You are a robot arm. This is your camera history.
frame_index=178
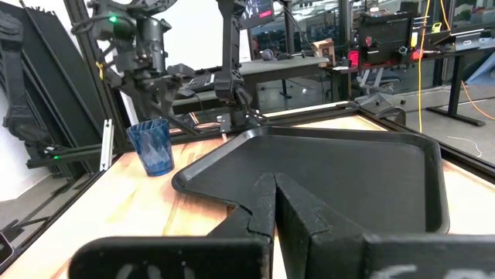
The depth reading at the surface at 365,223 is 0.342 metres.
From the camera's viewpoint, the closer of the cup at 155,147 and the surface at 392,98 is the cup at 155,147.
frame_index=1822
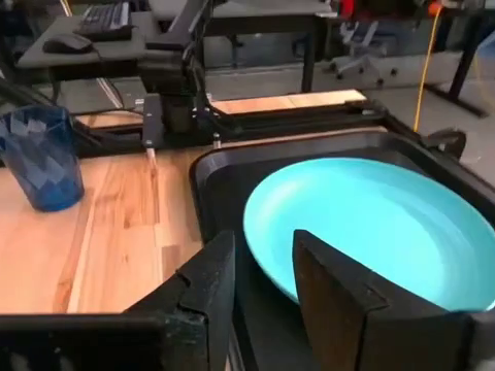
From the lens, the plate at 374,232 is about 0.387 metres away.
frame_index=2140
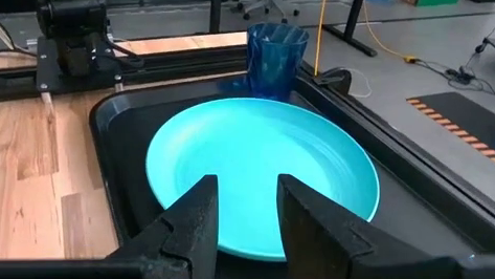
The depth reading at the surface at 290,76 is 0.510 metres.
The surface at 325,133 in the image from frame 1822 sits 0.602 metres from the camera.
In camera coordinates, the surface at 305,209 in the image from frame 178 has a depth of 0.072 metres.
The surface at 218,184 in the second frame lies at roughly 0.465 metres from the camera.
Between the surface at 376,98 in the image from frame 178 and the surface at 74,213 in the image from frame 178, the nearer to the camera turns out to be the surface at 74,213 in the image from frame 178.
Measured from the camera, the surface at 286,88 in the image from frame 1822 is 3.304 metres away.
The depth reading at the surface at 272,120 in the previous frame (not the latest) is 0.608 metres.
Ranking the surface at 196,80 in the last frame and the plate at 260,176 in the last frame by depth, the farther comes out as the surface at 196,80 in the last frame.
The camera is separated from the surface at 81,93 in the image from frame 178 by 2.502 metres.
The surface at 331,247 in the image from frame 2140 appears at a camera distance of 0.070 metres.
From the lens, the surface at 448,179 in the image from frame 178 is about 0.399 metres away.
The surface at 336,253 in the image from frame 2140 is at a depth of 0.067 metres.
